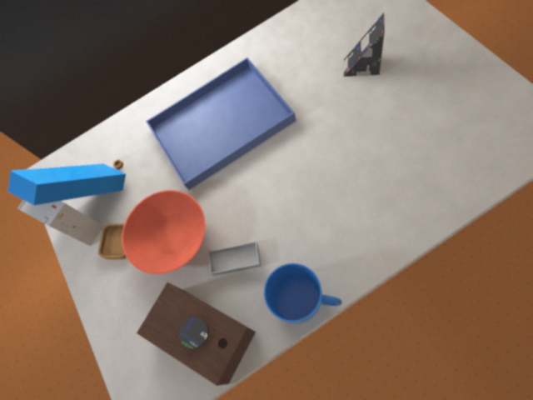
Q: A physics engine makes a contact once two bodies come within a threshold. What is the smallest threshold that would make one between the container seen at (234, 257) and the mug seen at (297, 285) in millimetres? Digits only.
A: 48
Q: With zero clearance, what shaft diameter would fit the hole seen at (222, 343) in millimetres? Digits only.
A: 16
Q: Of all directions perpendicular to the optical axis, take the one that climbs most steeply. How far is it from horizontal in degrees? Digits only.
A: 25
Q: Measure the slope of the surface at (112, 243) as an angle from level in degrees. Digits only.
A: 0
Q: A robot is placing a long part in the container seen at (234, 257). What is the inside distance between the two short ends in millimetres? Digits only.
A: 93
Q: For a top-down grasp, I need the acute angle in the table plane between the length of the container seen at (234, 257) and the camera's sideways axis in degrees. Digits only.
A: 9
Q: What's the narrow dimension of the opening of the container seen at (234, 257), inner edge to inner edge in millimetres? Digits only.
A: 42
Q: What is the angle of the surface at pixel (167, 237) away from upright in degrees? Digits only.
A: 90
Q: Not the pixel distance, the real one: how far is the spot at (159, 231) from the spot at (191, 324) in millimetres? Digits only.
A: 240
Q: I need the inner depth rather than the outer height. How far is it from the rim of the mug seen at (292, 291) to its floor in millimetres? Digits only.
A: 77
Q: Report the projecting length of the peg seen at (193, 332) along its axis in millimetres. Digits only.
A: 7
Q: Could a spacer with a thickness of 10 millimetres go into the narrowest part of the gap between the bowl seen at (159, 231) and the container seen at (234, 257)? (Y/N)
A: Y
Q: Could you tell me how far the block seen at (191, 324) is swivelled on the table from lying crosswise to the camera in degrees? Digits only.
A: 29
